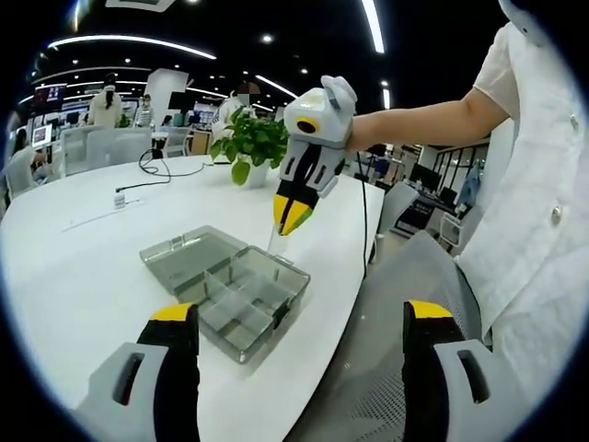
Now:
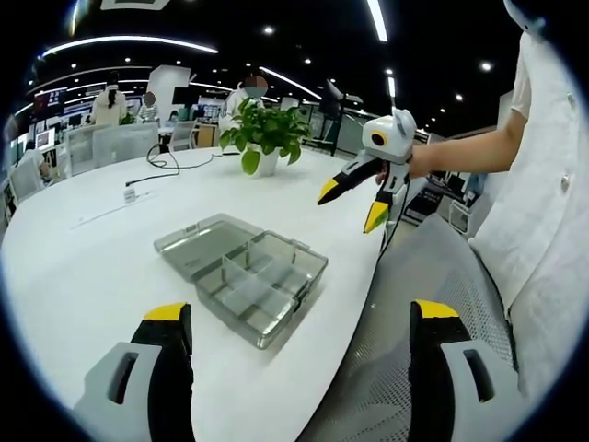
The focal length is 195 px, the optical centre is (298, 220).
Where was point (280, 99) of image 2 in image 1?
[275, 109]
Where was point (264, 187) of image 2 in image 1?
[253, 199]
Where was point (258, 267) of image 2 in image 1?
[240, 282]
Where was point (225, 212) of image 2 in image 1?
[211, 224]
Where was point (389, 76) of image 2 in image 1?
[384, 88]
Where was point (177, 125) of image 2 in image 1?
[171, 131]
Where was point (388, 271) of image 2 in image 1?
[375, 285]
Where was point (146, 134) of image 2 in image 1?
[141, 138]
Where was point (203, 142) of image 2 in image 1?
[197, 149]
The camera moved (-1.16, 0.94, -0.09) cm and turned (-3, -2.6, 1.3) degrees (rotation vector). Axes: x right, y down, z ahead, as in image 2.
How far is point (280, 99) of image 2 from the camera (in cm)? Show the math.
Match in image 1: (275, 109)
Lens distortion: too large to triangulate
Estimated depth ≈ 520.2 cm
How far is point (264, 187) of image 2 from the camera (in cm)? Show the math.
Match in image 1: (253, 199)
Lens distortion: small
Without the rotation = (253, 199) rotated by (3, 2.6, -1.3) degrees = (261, 190)
Shift in x = 261 - 264 = -3 px, too small to triangulate
Estimated depth ≈ 65.2 cm
